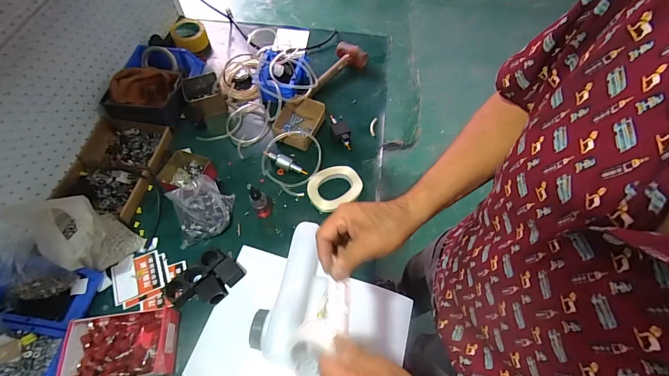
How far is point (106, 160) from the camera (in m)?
0.80
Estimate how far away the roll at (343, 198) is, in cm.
83.4
